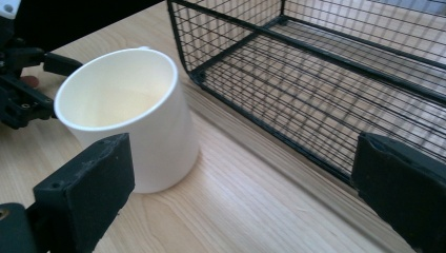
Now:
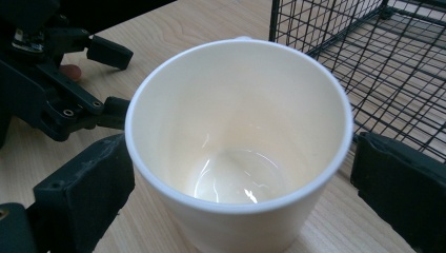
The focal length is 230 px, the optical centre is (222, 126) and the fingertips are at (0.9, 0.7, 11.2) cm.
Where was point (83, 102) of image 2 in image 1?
[37, 100]
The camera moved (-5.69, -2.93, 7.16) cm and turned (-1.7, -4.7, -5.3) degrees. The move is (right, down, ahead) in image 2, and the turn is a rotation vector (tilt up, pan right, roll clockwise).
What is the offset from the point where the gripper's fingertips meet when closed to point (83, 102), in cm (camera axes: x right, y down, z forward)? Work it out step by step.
Match in image 1: (37, 100)
Lens distortion: small
Corrected for the turn = (37, 100) rotated by (1.7, 4.7, 5.3) degrees = (69, 80)
Parallax in y = 80 - 102 = -22 px
Pixels from centre = 80 - 126 = -46 px
Depth = (focal length * move down - pixels from centre * move ahead) / parallax = (230 * (-2.93) - (-46) * 7.16) / (-22) = (-673.9 - (-329.36)) / (-22) = -344.54 / (-22) = 15.7 cm
Right of the camera = (x - centre x) * depth / focal length = (83 - 222) * 15.7 / 230 = -9.5 cm
Down from the camera = (y - centre y) * depth / focal length = (102 - 126) * 15.7 / 230 = -1.6 cm
From the fingertips = (right, down, depth) - fingertips = (-9.5, -1.6, 15.7) - (0.9, 0.7, 11.2) = (-10.4, -2.3, 4.5) cm
Would the fingertips close on that exact spot? no
